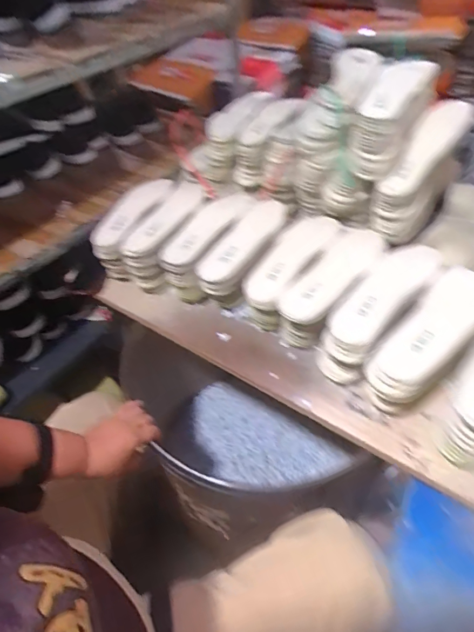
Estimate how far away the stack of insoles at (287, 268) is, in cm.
73.1
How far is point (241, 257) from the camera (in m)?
0.72
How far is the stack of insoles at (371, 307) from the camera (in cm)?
67.0
